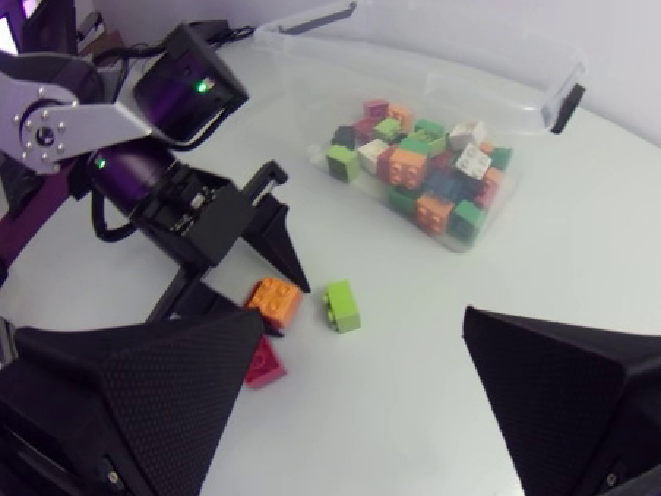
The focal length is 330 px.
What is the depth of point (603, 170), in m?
0.384
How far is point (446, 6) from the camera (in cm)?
30.2
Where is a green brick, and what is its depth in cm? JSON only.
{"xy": [340, 303], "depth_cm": 25.5}
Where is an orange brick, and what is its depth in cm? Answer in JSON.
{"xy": [271, 300], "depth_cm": 25.0}
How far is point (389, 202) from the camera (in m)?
0.341
